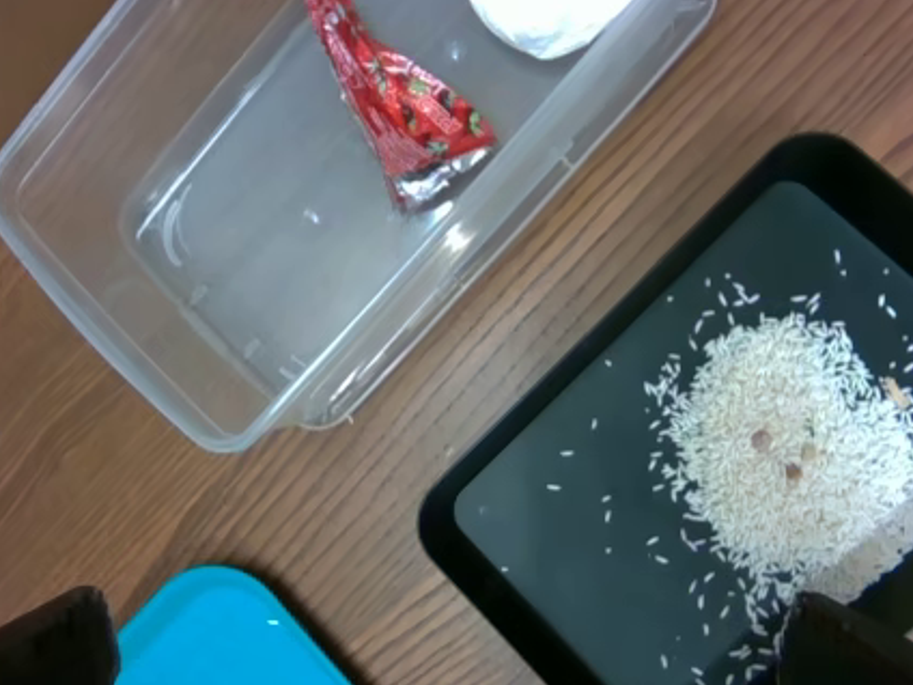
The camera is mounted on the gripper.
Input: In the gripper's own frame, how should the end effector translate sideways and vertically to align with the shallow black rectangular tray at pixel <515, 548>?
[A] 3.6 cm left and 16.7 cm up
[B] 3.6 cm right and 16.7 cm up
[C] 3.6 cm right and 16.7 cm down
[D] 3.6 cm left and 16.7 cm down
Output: C
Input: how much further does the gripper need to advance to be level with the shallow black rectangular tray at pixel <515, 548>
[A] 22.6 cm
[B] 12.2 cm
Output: A
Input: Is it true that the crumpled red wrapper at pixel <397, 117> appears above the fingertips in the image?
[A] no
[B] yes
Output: B
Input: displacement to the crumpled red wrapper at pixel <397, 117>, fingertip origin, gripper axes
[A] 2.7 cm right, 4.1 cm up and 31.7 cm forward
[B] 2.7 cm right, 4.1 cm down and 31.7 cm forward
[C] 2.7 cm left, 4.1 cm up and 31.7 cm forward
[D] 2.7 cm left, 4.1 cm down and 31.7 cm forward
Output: C
